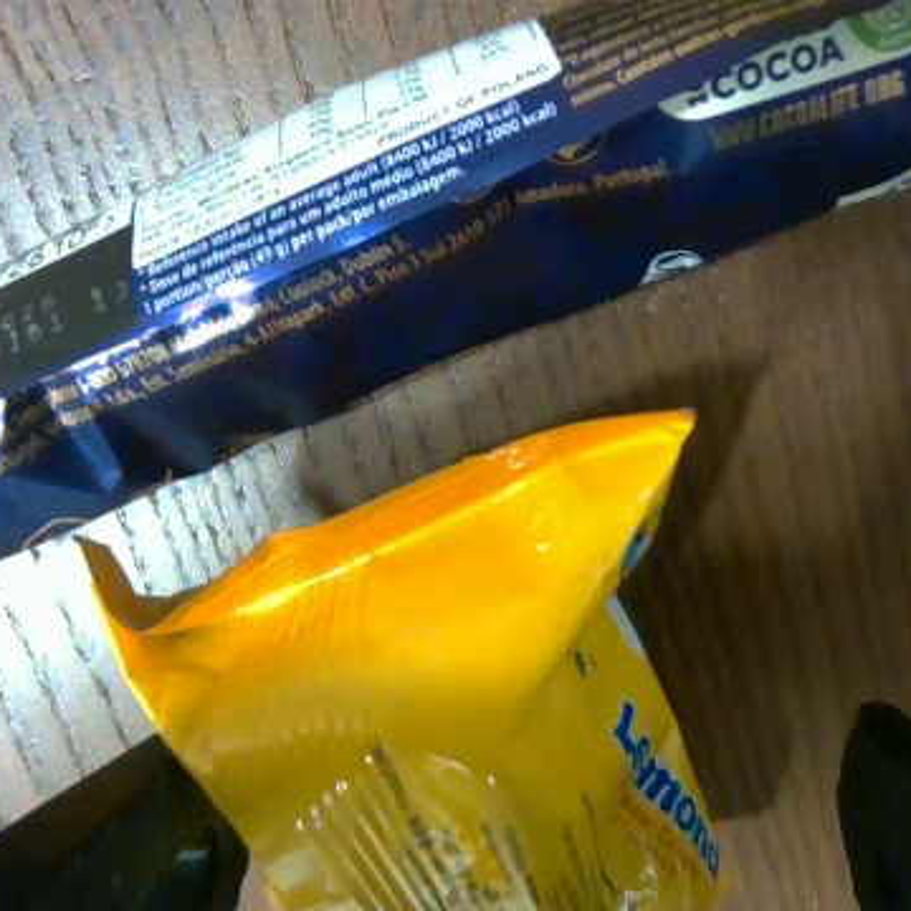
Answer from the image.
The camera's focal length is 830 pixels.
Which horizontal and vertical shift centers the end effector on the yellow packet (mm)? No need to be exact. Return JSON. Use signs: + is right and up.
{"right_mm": -12, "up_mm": 21}
